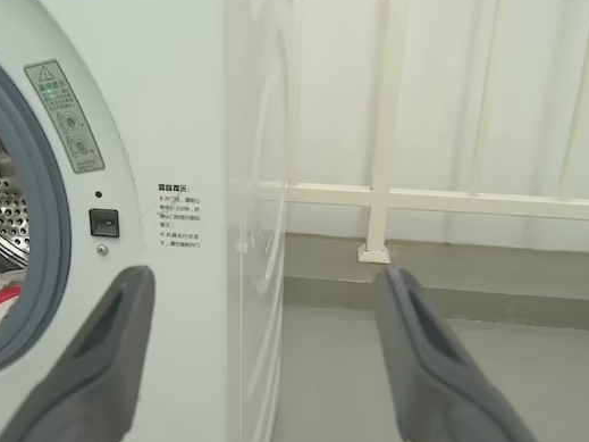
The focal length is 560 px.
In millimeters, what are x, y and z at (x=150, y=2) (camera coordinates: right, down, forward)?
(-90, -136, 342)

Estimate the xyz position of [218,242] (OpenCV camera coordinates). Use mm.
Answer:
(-55, 15, 391)

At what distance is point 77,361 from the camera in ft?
0.27

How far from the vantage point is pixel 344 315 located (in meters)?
1.28

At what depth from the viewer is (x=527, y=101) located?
1.35m

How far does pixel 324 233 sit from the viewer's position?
1521 millimetres

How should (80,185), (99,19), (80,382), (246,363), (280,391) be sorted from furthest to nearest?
(280,391), (246,363), (80,185), (99,19), (80,382)

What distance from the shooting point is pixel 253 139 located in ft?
1.56

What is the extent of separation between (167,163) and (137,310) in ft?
0.95

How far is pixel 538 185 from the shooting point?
4.592 feet

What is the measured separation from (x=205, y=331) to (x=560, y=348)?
3.282 feet

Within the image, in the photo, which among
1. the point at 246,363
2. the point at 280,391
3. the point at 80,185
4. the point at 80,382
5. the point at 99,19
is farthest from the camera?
the point at 280,391

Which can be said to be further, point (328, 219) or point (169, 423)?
point (328, 219)

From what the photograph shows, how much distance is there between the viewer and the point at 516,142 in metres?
1.37

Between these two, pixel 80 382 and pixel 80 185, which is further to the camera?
pixel 80 185

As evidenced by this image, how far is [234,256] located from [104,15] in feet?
0.61

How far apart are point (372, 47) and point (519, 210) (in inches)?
20.20

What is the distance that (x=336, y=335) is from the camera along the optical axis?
1189mm

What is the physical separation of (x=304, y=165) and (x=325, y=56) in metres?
0.26

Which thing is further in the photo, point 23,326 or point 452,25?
point 452,25

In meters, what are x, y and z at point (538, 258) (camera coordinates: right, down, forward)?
(0.607, 0.095, 1.441)

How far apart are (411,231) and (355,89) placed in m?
0.41

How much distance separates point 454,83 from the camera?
4.433 feet
